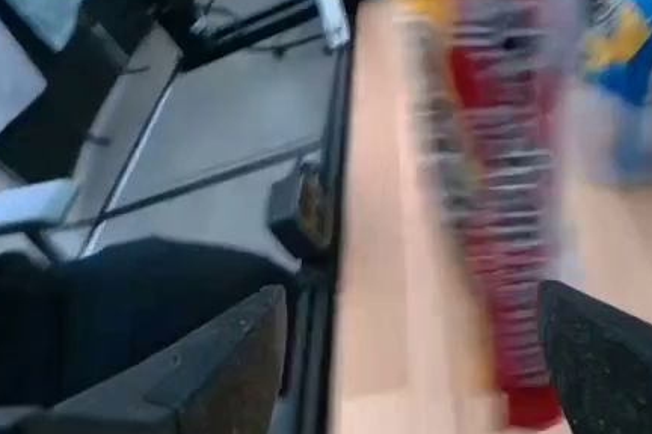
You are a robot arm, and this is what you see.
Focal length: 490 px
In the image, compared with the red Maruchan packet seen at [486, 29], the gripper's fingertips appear lower.
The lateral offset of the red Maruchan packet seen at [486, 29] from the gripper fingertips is 21 mm right.
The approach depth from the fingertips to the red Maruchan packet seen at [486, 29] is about 42 mm.
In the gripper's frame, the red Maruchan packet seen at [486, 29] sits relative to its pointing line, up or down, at 59 mm up.
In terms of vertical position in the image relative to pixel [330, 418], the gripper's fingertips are further up.
